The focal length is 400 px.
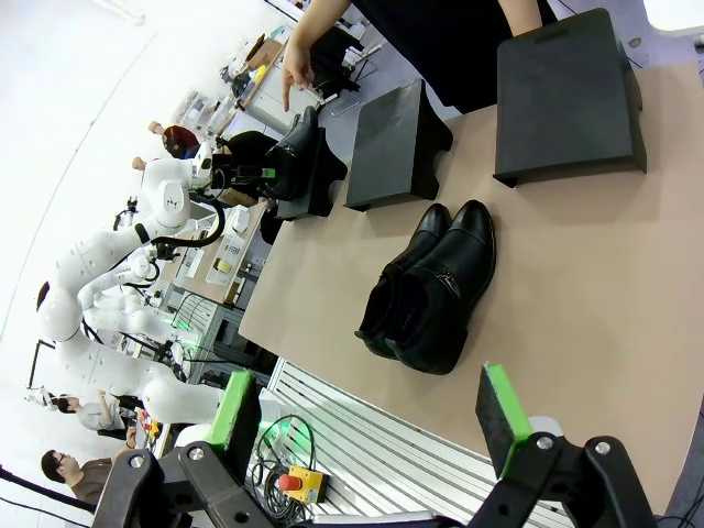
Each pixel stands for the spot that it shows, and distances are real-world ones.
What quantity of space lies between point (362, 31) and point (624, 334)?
16.438ft

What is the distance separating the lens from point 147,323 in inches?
78.75

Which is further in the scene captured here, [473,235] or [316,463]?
[316,463]

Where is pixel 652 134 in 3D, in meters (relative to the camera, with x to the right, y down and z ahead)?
(0.395, -0.181, 0.397)

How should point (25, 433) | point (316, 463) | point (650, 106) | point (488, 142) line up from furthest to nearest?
point (25, 433) > point (316, 463) > point (488, 142) > point (650, 106)

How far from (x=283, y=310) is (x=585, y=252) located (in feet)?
2.500

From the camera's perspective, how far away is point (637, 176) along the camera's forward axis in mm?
404

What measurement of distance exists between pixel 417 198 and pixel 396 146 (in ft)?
0.362

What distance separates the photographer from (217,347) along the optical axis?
2.121 metres

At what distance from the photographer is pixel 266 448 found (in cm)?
100.1

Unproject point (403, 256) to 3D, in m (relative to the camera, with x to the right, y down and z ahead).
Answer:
(0.077, -0.023, 0.610)

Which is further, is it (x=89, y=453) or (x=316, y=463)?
(x=89, y=453)

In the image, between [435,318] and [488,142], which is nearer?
[435,318]

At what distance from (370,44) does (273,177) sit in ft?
12.976

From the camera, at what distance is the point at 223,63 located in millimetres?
4835

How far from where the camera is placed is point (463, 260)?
53.5 cm

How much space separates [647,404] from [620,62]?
406mm

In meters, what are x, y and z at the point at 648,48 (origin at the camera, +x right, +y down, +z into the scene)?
(1.471, -1.110, 1.357)

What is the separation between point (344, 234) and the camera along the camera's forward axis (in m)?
0.932

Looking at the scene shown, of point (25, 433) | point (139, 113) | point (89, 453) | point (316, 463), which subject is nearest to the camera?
point (316, 463)

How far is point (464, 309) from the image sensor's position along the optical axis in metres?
0.523

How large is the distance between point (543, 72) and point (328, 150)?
67.3cm

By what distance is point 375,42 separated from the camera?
4022 millimetres
